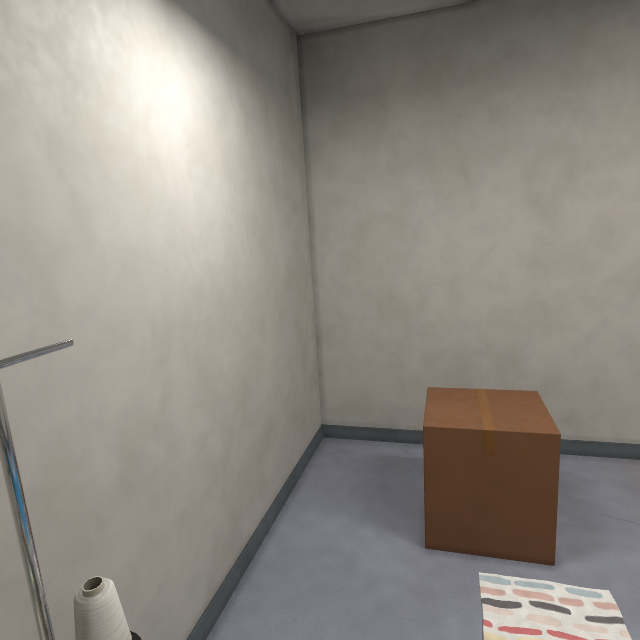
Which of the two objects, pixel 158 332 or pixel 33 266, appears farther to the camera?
pixel 158 332

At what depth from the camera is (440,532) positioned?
202.8cm

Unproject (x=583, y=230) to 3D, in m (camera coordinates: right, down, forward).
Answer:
(1.523, -0.517, 2.545)

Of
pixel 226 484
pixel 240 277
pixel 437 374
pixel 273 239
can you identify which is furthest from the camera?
pixel 437 374

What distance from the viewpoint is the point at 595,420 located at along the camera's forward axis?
8.974 feet

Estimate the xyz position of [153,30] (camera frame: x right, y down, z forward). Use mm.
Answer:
(-532, -924, 1406)

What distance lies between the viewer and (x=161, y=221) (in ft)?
4.725

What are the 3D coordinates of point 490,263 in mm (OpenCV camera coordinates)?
(1052, -348, 2717)

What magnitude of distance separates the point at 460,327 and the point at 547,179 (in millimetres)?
997

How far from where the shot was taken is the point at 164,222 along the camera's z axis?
1456 mm

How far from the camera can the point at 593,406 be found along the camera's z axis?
2.722m

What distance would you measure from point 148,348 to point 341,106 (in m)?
2.106

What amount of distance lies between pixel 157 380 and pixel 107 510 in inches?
15.48

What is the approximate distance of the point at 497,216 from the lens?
2.653 m

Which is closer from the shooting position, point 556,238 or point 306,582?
point 306,582

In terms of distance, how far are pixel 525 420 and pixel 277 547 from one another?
1308mm

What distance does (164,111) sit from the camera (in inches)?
57.44

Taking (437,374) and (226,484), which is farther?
(437,374)

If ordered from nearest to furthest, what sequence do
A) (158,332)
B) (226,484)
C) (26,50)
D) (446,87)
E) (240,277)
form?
(26,50), (158,332), (226,484), (240,277), (446,87)

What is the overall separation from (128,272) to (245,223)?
2.760 ft

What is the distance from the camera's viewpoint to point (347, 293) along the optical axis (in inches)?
118.14

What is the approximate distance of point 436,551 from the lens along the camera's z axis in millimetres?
2046

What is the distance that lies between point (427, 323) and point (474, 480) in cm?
117.9
